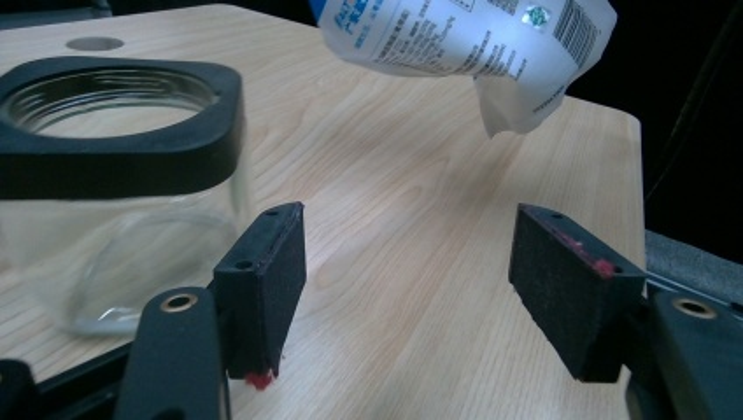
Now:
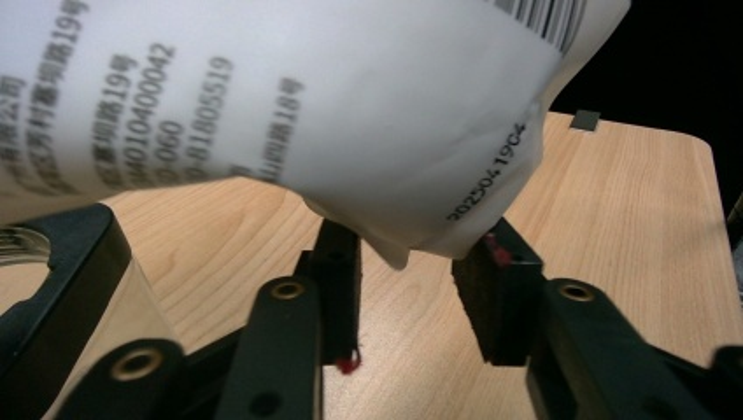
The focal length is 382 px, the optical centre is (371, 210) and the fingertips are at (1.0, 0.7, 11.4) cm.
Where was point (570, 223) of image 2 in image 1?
[532, 161]
